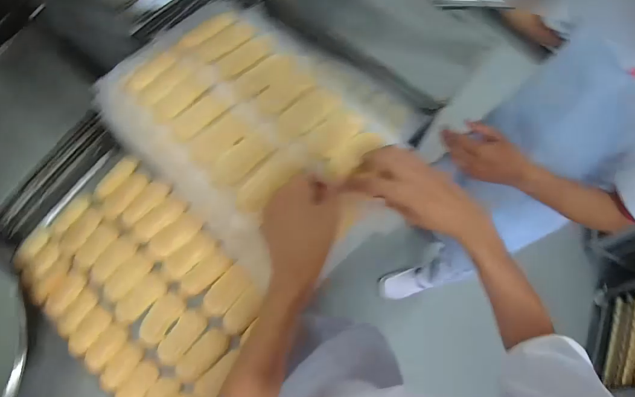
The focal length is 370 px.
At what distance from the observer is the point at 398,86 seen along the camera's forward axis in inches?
28.11

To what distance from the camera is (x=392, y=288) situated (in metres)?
1.320

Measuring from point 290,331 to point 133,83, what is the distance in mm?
433

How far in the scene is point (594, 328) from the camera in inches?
48.20

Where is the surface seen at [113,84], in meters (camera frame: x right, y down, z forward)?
(-0.320, -0.190, 0.509)

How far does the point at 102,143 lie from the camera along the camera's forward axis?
1.866 ft

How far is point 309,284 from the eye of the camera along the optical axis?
0.333 metres

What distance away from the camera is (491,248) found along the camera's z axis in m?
0.387

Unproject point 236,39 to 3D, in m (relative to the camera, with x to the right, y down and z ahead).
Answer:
(-0.117, -0.243, 0.515)

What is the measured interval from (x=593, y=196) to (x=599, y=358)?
4.004 ft

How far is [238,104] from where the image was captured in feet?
1.541

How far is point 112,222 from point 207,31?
0.348 metres

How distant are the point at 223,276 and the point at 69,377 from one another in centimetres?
30.5

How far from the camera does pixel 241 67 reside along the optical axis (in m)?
0.499

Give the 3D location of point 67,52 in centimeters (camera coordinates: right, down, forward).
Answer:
(-51.0, -32.2, 60.3)

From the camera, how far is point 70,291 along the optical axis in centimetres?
48.2
